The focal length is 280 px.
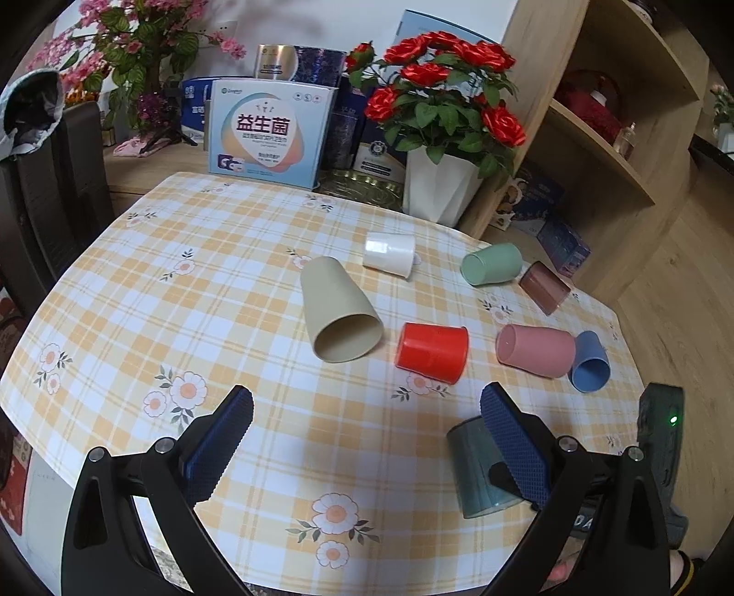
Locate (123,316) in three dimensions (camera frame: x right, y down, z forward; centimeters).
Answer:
(-28.2, 1.3, 23.9)

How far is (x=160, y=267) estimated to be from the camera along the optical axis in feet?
0.99

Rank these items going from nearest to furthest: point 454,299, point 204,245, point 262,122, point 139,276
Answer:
1. point 139,276
2. point 204,245
3. point 454,299
4. point 262,122

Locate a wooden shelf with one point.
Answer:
[596,143]

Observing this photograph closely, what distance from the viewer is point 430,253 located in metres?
0.48

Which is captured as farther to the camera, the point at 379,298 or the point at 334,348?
the point at 379,298

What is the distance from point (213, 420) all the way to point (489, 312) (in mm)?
415

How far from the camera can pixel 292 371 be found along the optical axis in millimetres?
267

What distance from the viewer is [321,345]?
0.28 m

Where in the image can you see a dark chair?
[55,184]

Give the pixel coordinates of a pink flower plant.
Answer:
[133, 51]

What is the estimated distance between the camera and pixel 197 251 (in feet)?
1.11

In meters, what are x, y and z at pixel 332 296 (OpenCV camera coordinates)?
(-0.030, -0.007, 0.262)

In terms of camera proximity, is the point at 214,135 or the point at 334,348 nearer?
the point at 334,348

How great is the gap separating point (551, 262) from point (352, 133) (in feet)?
2.19

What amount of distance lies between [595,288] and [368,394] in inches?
27.96

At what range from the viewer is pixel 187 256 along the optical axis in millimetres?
328

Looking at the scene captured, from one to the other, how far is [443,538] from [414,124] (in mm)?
531

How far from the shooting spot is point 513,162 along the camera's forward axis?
39.4cm

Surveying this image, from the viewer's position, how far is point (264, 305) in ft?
1.02

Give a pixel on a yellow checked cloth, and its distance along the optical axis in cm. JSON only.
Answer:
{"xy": [184, 294], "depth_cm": 28.8}
